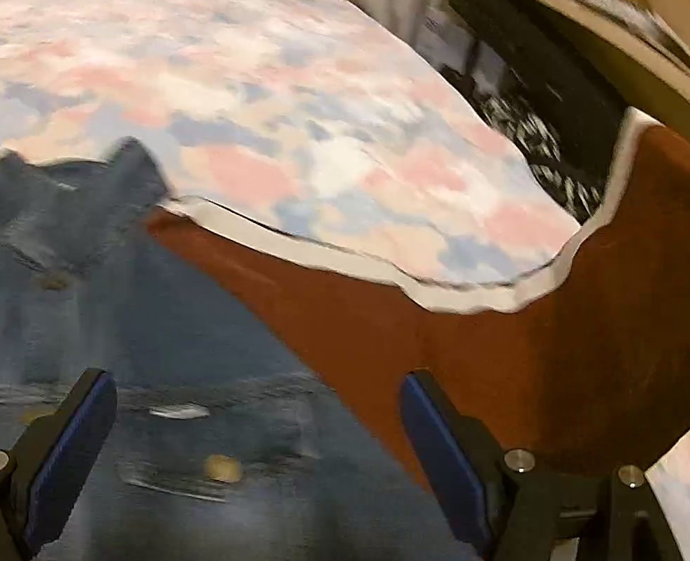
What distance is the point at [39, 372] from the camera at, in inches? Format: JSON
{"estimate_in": 8.6}
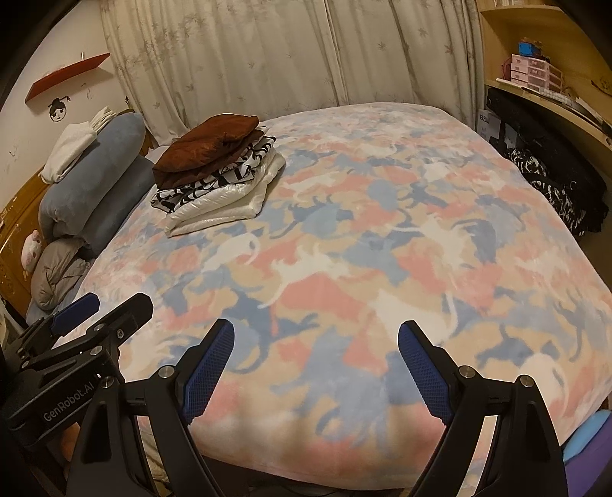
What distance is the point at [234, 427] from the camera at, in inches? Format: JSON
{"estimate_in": 5.6}
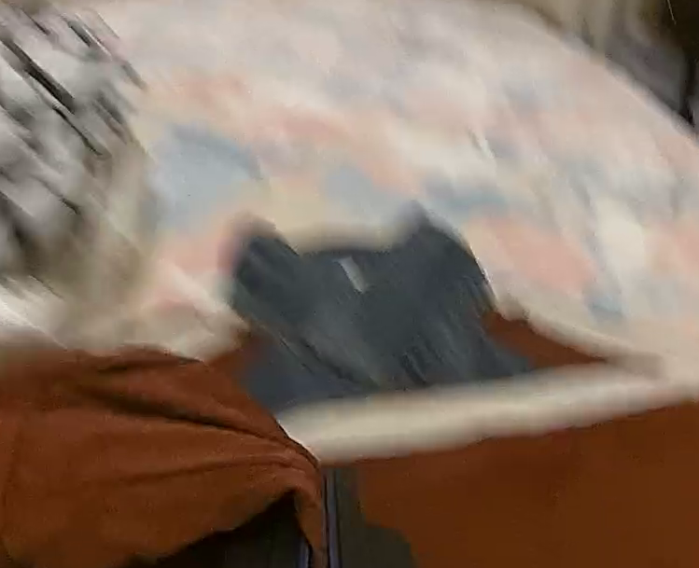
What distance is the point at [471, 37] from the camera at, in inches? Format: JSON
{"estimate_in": 37.7}
